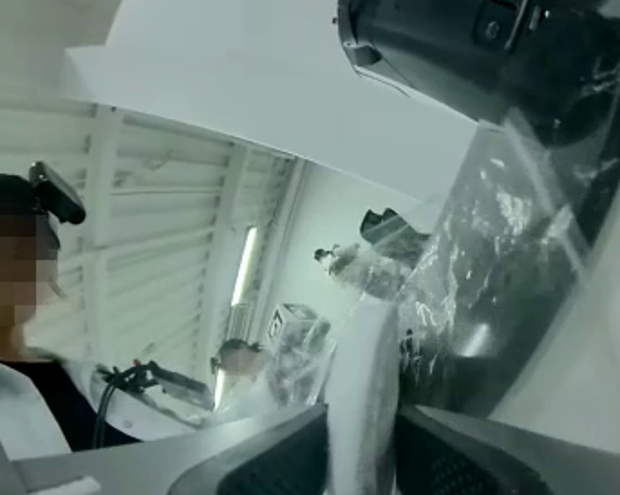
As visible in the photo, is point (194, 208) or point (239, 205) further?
point (239, 205)

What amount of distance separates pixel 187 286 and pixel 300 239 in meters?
1.949

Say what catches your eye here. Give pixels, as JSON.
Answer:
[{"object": "footwear", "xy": [364, 398]}]

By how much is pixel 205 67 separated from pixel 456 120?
2.469 ft

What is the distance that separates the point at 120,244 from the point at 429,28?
8.463ft

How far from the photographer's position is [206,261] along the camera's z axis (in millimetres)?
3625

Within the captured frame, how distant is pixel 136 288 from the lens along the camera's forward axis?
2566mm

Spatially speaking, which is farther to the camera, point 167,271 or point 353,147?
point 167,271

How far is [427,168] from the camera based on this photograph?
0.634 m

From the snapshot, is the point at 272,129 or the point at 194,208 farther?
the point at 194,208

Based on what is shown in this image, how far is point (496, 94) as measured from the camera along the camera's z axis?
69.2 cm

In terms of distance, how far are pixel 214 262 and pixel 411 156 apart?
3.345m

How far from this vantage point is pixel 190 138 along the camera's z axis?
251.5 centimetres

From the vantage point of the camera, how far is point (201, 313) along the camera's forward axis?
3883 mm

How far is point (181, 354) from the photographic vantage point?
3739 mm

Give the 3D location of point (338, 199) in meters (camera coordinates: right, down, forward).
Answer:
(0.444, -0.761, 4.299)

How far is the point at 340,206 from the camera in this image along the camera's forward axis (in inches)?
169.07

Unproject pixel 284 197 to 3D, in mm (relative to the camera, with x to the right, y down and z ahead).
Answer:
(-420, -813, 4526)
